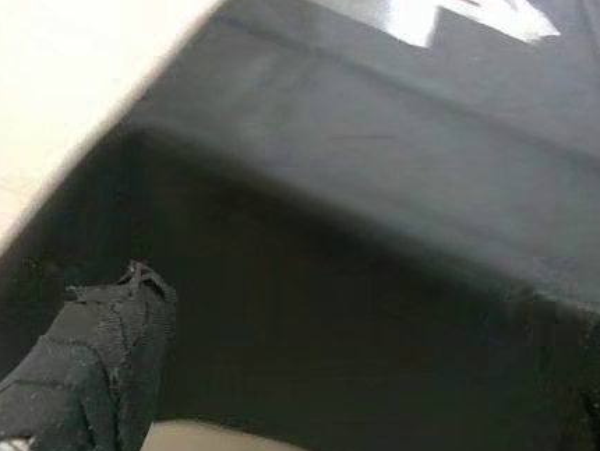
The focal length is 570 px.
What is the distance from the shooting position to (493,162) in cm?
19.8

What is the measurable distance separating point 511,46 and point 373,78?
0.316 feet

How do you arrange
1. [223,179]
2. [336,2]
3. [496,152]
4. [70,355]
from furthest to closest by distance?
[336,2] → [496,152] → [223,179] → [70,355]

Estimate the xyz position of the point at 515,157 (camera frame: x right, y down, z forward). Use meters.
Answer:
(0.079, -0.025, 0.204)

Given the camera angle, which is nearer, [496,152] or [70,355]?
[70,355]

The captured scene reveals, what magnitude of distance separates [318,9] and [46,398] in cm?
21.0

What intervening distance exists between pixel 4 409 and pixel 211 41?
16.1 centimetres

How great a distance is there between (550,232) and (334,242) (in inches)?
2.86

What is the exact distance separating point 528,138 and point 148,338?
6.98 inches

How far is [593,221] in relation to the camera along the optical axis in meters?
0.191

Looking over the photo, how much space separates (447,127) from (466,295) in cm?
6.9

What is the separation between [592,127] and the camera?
236 mm

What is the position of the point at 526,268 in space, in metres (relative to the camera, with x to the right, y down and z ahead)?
(0.068, 0.013, 0.166)

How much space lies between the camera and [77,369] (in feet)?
0.222

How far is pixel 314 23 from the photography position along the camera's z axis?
0.751 feet

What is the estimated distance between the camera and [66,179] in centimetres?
17.4

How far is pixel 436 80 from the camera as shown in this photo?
0.225m

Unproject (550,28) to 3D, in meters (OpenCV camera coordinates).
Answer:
(0.134, -0.105, 0.296)

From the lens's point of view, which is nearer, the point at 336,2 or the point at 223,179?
the point at 223,179

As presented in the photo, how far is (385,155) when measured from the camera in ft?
0.601

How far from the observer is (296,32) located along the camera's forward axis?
219 millimetres

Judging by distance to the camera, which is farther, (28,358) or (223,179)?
(223,179)

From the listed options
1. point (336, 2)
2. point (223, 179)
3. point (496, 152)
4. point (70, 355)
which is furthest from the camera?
point (336, 2)
